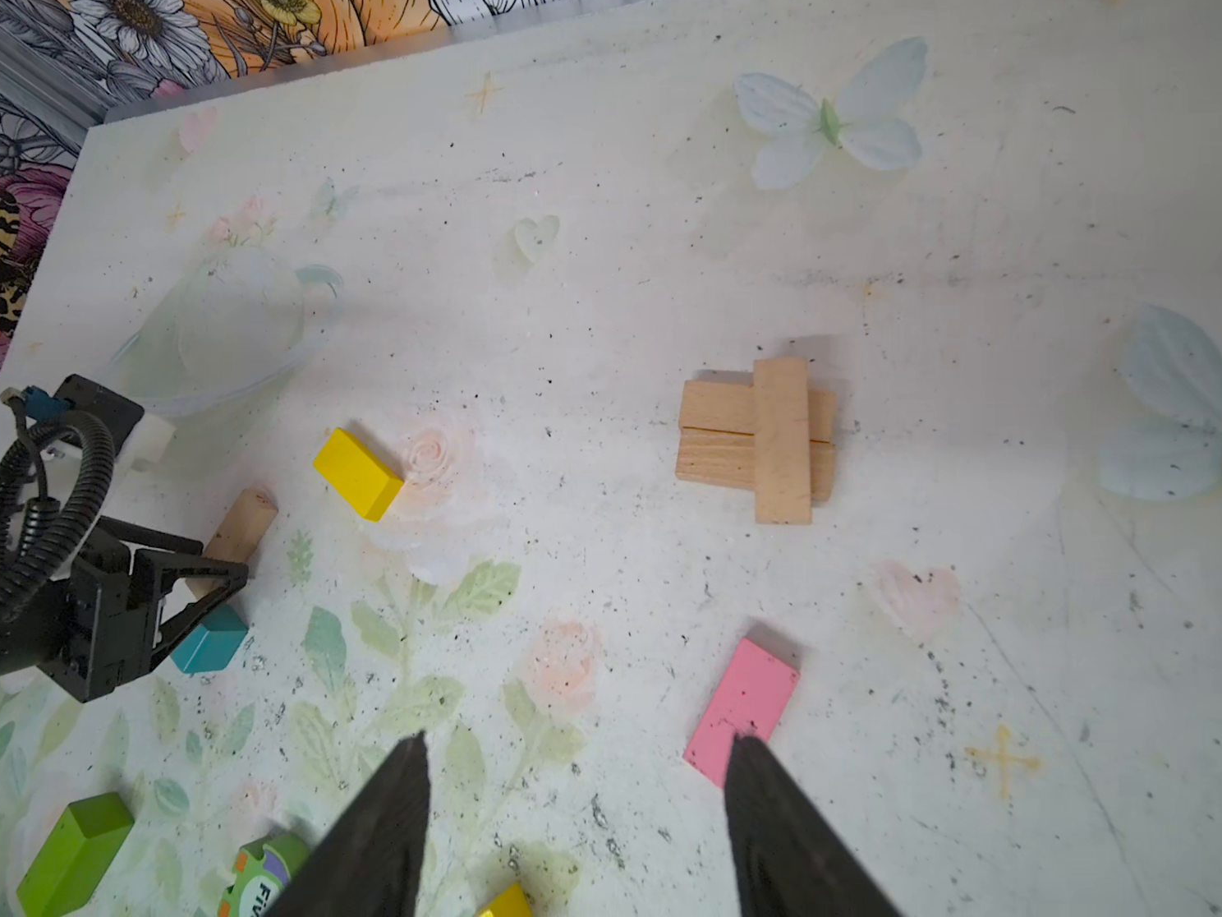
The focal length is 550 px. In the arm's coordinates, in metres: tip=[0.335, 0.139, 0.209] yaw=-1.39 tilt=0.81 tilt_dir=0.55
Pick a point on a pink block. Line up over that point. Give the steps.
Pink block: pixel (742, 712)
Going straight down, the gripper lands at: (712, 670)
Offset right in the image ≈ 0.014 m
Offset up in the image ≈ -0.016 m
Image right, in the arm's axes = (cos(yaw), sin(yaw)) = (cos(-1.39), sin(-1.39)) = (0.180, -0.984)
Image up, in the arm's axes = (-sin(yaw), cos(yaw)) = (0.984, 0.180)
Move = offset right × image right + offset up × image up = 0.014 × (0.180, -0.984) + (-0.016) × (0.984, 0.180) = (-0.013, -0.017) m
Goal = tip + move = (0.335, 0.139) + (-0.013, -0.017) = (0.322, 0.122) m
Distance to move = √((-0.013)² + (-0.017)²) = 0.021 m
Lined up already (within 0.02 m)? 0.021 ≥ 0.02, so no
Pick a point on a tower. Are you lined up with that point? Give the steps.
Tower: pixel (782, 443)
Going straight down, the gripper lands at: (712, 670)
Offset right in the image ≈ 0.043 m
Offset up in the image ≈ 0.097 m
Image right, in the arm's axes = (cos(yaw), sin(yaw)) = (cos(-1.39), sin(-1.39)) = (0.180, -0.984)
Image up, in the arm's axes = (-sin(yaw), cos(yaw)) = (0.984, 0.180)
Move = offset right × image right + offset up × image up = 0.043 × (0.180, -0.984) + 0.097 × (0.984, 0.180) = (0.103, -0.025) m
Goal = tip + move = (0.335, 0.139) + (0.103, -0.025) = (0.438, 0.114) m
Distance to move = √(0.103² + (-0.025)²) = 0.106 m
Lined up (within 0.02 m)? 0.106 ≥ 0.02, so no
